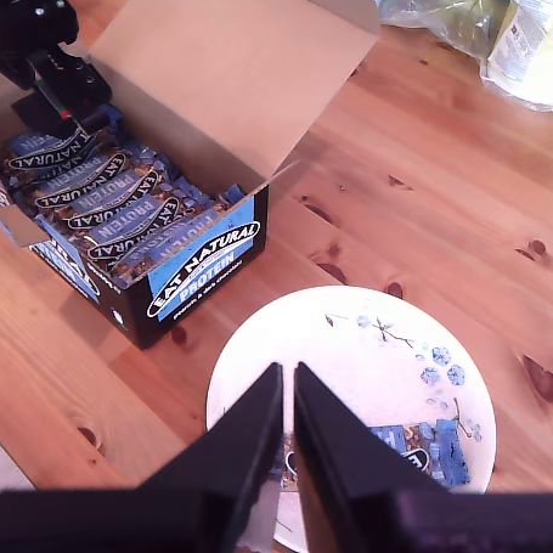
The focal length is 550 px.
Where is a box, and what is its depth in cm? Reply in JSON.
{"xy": [220, 61], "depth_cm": 46.1}
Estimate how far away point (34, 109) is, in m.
0.358
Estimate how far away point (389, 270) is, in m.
0.487
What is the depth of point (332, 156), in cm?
57.3
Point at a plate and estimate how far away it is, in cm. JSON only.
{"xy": [383, 355], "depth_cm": 42.4}
